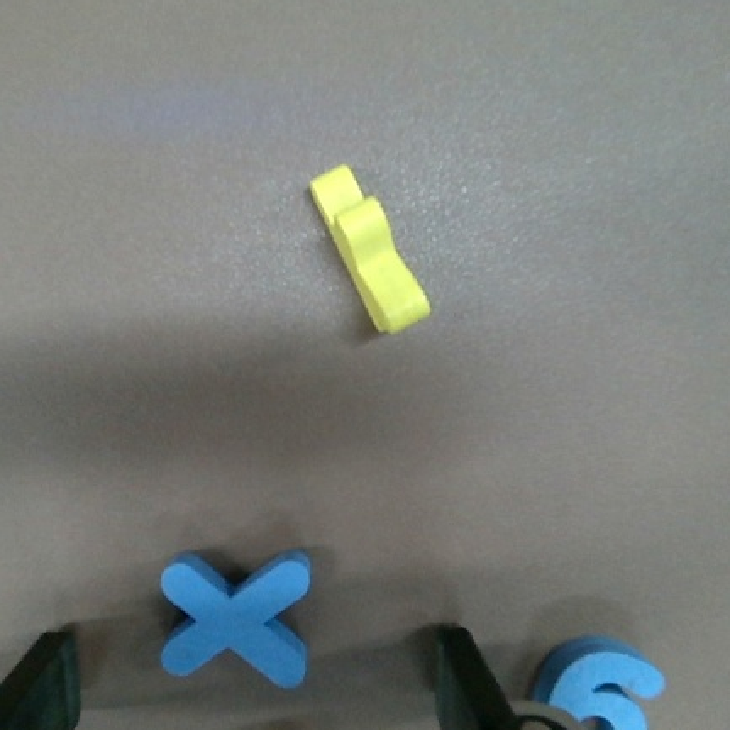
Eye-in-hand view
pre-approach fingertip alignment for the yellow letter located at (371, 251) = right 1 inch, then up 4 inches
